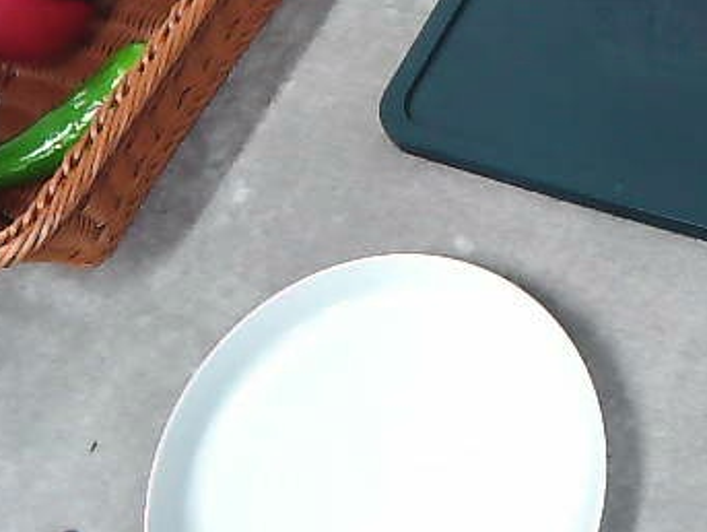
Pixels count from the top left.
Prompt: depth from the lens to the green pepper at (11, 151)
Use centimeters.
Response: Approximately 47.7 cm.

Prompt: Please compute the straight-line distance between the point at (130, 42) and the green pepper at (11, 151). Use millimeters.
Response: About 97 mm.

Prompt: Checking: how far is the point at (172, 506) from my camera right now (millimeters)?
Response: I'd say 375 mm.

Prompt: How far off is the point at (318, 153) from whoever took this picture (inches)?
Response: It's roughly 17.9 in from the lens.

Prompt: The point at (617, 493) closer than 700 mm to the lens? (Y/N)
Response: Y

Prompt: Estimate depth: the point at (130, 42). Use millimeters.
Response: 532 mm, roughly.

